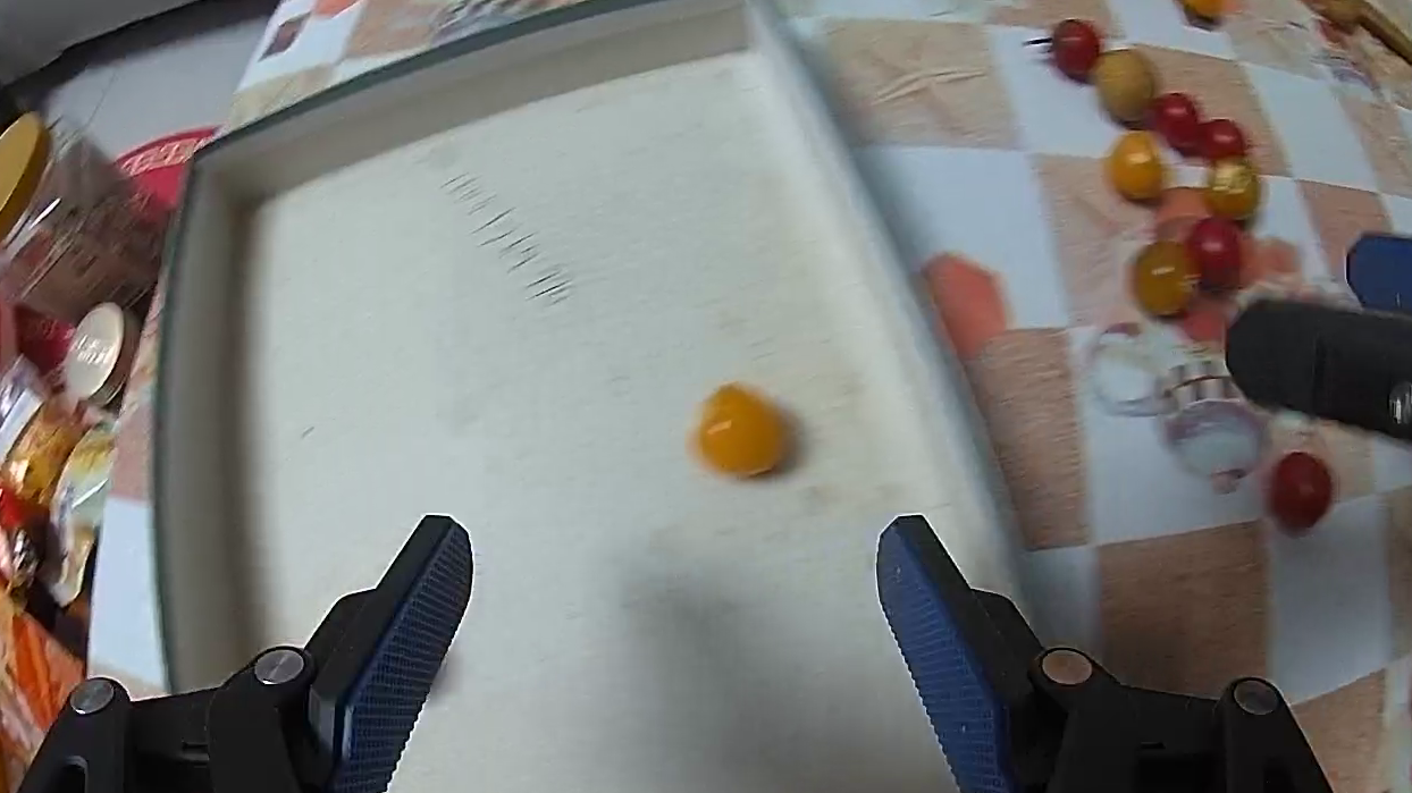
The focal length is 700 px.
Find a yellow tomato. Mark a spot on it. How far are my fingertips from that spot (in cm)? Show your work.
Where the fingertips would meet: pixel (672, 523), depth: about 13.1 cm
Yellow tomato: pixel (741, 436), depth: about 16.1 cm
Ahead = object depth - fingertip depth = 16.1 - 13.1 = 3.0 cm
Right of the fingertips: about 1.6 cm
Down from the fingertips: about -1.3 cm
Distance = sqrt(ahead^2 + right^2 + down^2) = sqrt(3.0^2 + 1.6^2 + (-1.3)^2) = 3.6 cm
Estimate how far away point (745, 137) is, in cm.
21.6
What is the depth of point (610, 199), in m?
0.21
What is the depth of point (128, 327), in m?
0.38
